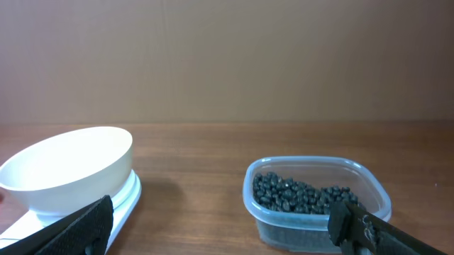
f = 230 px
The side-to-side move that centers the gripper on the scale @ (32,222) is 26.8 centimeters left.
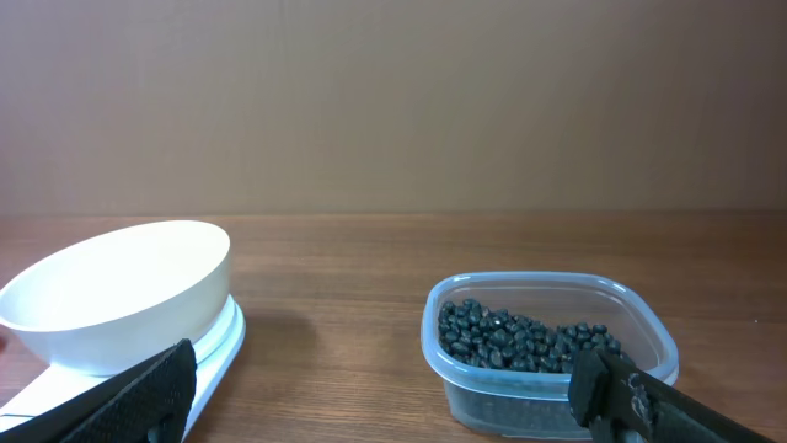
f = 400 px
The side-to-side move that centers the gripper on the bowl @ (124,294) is 24.8 centimeters left.
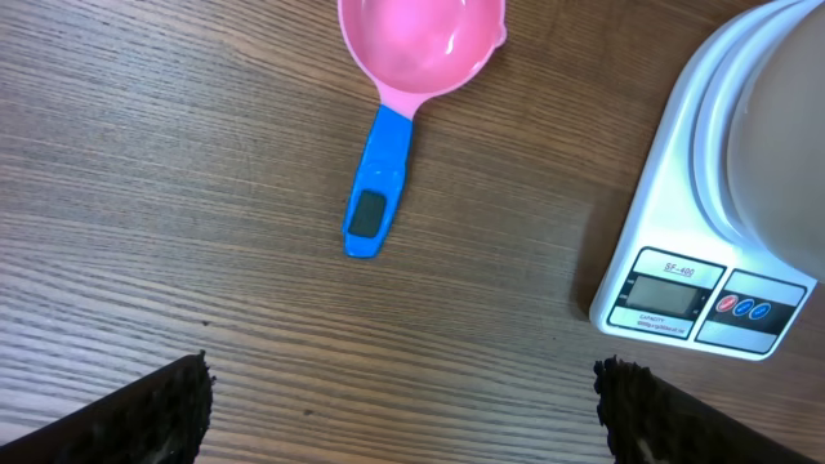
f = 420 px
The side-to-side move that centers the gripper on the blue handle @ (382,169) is 1.5 centimeters left.
